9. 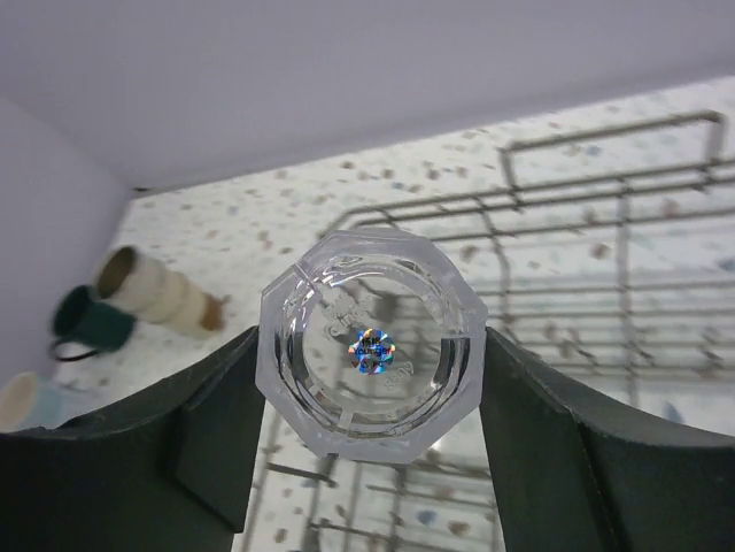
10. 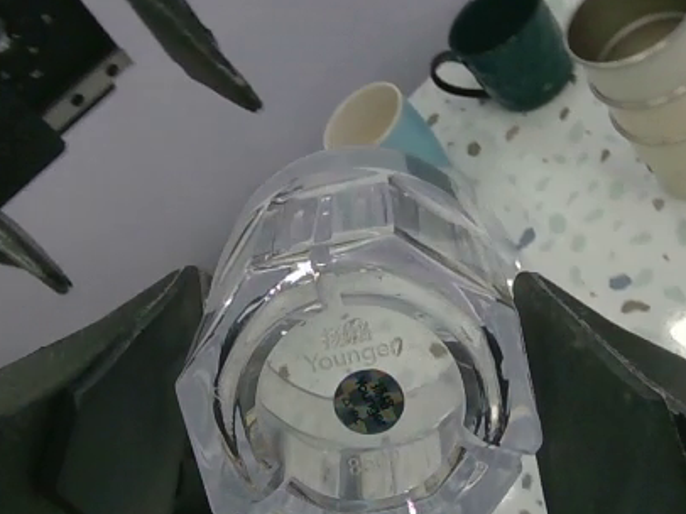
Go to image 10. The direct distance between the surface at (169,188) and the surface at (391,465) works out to 25.3 inches.
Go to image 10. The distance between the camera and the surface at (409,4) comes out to 27.4 inches.
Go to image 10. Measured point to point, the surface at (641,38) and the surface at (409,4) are 13.2 inches apart.
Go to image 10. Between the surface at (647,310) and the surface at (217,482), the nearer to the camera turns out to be the surface at (217,482).
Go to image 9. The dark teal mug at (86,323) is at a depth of 26.0 inches.
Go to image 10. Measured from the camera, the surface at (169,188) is 28.6 inches away.
